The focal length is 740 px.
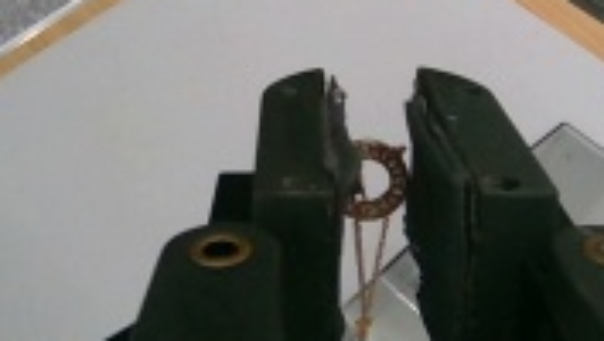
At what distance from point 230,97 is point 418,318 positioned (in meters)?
0.17

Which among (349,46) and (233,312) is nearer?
(233,312)

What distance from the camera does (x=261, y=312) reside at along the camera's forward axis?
6.4 centimetres

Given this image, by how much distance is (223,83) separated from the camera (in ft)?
1.48

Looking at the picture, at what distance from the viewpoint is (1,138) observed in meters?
0.44

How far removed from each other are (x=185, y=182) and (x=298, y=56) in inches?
4.21

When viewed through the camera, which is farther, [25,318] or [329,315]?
[25,318]

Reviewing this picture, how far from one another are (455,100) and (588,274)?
33 millimetres

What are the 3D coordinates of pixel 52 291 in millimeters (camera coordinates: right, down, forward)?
(-129, 62, 394)

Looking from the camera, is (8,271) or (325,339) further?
(8,271)

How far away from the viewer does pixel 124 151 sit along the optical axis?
43.3cm

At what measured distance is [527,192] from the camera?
76 millimetres

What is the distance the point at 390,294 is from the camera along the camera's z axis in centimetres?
37.4

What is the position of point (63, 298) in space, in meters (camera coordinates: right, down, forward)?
(-0.123, 0.065, 0.392)

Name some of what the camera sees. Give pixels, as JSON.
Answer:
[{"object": "small coppery ring", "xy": [377, 182]}, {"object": "chain", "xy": [360, 325]}]

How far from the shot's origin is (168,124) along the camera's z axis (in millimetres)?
440

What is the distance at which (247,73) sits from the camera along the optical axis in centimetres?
45.4
